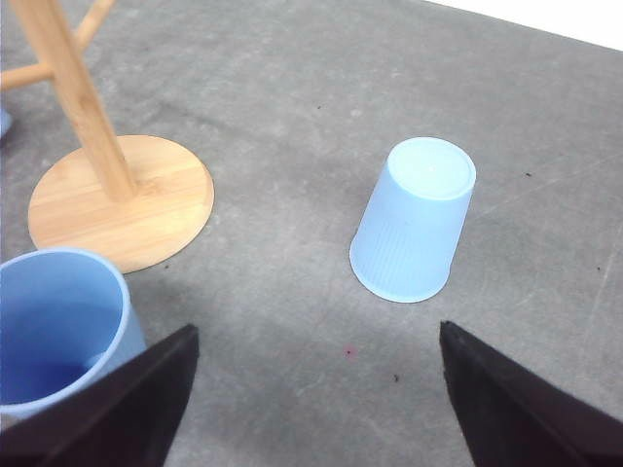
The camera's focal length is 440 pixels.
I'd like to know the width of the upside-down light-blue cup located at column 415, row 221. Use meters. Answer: 0.067 meters.
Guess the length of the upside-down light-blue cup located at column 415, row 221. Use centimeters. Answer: 12.6 centimeters.
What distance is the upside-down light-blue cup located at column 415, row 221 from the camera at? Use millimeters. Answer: 281 millimeters.
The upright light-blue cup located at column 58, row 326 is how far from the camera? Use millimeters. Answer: 264 millimeters.
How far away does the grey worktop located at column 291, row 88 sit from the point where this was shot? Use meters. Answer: 0.495 meters.
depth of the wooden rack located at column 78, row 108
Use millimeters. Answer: 287 millimeters.
